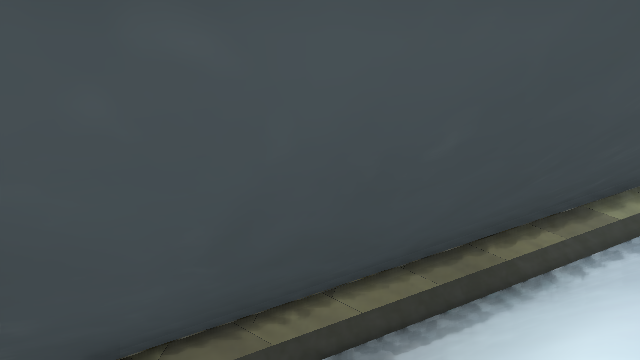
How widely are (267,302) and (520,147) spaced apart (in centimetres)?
67.8

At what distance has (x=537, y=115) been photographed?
0.903 feet

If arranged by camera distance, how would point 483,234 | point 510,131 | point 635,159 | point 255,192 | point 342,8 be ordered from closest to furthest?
point 342,8 → point 255,192 → point 510,131 → point 635,159 → point 483,234

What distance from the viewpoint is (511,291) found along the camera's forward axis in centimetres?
72.1

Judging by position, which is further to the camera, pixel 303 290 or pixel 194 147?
pixel 303 290

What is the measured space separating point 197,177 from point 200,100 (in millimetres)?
71

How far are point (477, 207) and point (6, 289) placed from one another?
2.284 feet

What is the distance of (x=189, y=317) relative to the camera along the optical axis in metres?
0.57

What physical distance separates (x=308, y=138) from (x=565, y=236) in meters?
1.33

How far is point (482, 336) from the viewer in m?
0.30

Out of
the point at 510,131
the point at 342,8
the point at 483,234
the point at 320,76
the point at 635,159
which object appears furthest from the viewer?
the point at 483,234

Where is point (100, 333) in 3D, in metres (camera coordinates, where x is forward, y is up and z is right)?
(0.458, -0.274, -0.392)

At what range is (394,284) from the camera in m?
0.90

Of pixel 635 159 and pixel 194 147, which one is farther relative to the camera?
pixel 635 159

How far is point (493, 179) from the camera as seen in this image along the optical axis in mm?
415

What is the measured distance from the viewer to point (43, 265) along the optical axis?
22.4 cm

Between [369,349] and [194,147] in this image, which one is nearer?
[194,147]

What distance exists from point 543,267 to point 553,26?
1.13m

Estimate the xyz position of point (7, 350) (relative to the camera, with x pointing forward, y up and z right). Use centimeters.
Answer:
(38.0, -25.3, -46.4)

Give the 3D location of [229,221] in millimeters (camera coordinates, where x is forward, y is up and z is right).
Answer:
(261, -42, -92)

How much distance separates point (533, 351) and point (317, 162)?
0.715 ft

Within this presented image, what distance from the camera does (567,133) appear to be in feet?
1.14

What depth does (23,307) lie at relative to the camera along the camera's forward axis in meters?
0.28
